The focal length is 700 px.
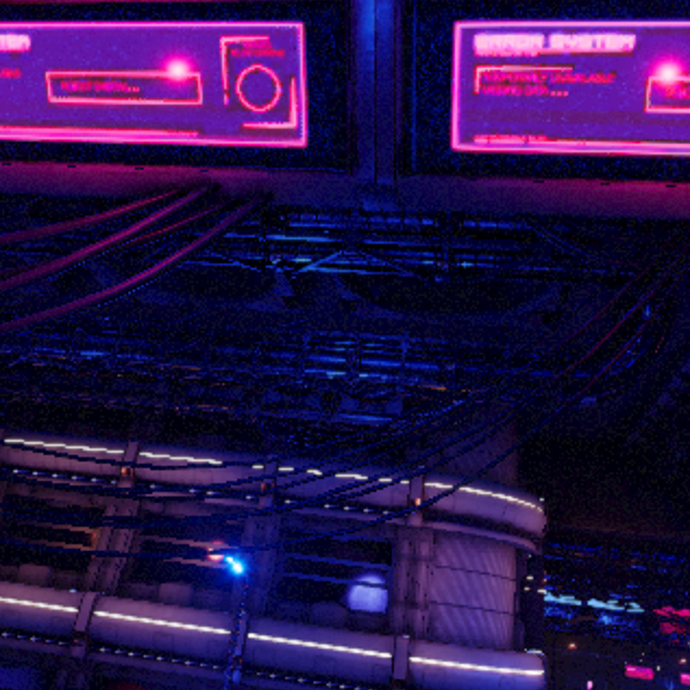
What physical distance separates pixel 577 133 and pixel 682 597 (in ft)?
112

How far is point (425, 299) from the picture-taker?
55.5 ft

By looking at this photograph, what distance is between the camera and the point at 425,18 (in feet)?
16.3

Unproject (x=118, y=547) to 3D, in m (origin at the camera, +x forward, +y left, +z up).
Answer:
(25.22, 7.37, -6.31)

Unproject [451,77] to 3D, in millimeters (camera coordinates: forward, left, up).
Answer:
(5135, -839, 2109)

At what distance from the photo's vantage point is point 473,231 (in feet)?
30.9

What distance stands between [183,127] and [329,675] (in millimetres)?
19894

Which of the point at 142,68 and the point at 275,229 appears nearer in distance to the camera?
the point at 142,68

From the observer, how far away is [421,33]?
5.04 meters

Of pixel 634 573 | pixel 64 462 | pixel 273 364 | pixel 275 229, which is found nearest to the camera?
pixel 275 229

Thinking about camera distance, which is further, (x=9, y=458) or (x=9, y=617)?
(x=9, y=458)

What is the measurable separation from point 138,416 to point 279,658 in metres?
9.47

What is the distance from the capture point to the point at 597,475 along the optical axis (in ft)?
101

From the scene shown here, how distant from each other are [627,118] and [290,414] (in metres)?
18.0

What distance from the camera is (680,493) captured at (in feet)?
91.6

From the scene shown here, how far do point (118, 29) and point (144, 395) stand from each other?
19.0 metres

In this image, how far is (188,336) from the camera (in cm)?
1911

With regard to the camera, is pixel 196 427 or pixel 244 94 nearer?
pixel 244 94

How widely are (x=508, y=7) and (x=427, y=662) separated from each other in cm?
2037

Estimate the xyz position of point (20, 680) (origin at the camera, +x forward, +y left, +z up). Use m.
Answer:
(24.87, 10.00, -10.02)

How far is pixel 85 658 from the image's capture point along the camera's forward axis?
23771 millimetres

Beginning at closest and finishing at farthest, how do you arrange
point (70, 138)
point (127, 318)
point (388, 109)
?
point (388, 109), point (70, 138), point (127, 318)

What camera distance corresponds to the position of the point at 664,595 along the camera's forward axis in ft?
111
